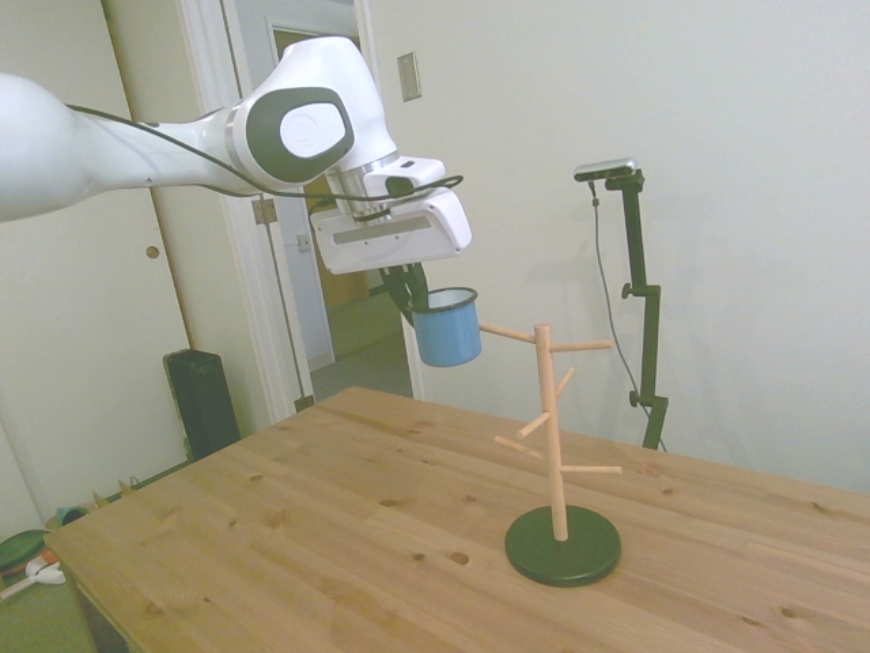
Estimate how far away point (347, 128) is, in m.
0.538
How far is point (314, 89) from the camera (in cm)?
51.9
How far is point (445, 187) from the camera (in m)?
0.601
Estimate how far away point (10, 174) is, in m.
0.371
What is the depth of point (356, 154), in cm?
57.1
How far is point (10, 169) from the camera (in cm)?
37.0
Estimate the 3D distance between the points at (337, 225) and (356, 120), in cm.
13.7
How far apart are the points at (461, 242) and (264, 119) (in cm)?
23.4
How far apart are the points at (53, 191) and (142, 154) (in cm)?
14.3
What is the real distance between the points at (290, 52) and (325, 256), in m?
0.238
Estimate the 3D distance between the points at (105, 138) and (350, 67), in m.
0.240
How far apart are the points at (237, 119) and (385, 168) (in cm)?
15.5
